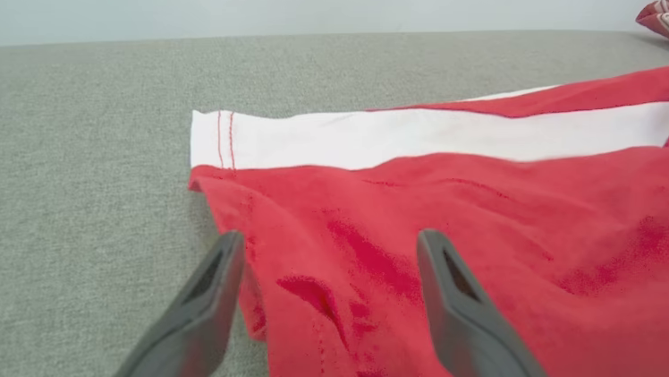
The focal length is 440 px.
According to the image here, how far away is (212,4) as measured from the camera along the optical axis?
450 mm

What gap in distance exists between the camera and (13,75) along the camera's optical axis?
249mm

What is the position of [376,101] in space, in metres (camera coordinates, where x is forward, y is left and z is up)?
(0.251, -0.023, 0.049)

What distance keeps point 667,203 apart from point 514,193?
0.166 ft

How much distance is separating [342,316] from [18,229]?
0.13 metres

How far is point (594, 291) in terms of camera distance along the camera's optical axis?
13.9 cm

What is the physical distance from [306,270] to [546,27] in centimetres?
59.1

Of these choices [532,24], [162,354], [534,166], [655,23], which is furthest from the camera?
[532,24]

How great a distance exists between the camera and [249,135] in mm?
181

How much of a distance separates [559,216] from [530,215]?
0.01m

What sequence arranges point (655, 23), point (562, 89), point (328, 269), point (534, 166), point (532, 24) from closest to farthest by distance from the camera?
point (328, 269), point (534, 166), point (562, 89), point (655, 23), point (532, 24)

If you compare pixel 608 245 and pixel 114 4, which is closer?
pixel 608 245

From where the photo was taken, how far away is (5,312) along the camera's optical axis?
0.14m

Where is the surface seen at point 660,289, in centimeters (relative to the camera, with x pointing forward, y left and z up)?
(13.8, -10.3, -3.2)

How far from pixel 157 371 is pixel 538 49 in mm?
369

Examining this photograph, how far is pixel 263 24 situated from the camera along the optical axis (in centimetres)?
47.9

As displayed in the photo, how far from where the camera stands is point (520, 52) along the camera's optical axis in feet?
1.12

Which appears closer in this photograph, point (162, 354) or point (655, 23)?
point (162, 354)

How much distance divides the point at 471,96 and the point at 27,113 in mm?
244

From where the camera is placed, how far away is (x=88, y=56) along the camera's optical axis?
27.7cm

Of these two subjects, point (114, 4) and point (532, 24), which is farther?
point (532, 24)

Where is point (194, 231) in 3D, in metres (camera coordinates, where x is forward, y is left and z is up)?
(0.165, 0.054, -0.016)

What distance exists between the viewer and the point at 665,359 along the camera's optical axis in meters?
0.12
